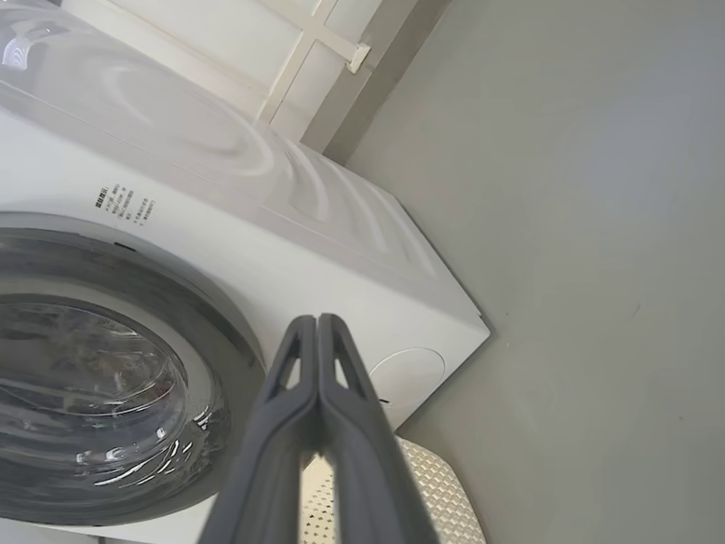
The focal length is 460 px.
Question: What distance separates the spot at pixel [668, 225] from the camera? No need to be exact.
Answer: The z-distance from the camera to the spot at pixel [668, 225] is 0.49 m.

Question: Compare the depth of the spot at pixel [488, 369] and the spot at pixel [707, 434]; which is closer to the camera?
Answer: Between the spot at pixel [707, 434] and the spot at pixel [488, 369], the nearer to the camera turns out to be the spot at pixel [707, 434].

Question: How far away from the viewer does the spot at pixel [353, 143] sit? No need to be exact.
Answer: Along the camera's viewing axis, the spot at pixel [353, 143] is 1.15 m out.

